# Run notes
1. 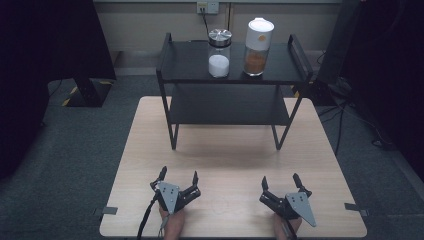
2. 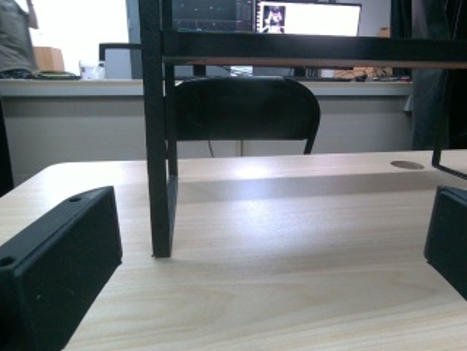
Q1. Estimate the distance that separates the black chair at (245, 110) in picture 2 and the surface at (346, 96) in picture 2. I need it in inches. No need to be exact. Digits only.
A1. 37

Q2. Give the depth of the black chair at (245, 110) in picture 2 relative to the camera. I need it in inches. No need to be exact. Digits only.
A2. 31

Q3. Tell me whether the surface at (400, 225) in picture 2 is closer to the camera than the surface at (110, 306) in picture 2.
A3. No.

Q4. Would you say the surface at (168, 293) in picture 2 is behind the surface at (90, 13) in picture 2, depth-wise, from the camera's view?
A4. No.

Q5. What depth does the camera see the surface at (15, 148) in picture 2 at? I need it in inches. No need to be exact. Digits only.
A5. 54

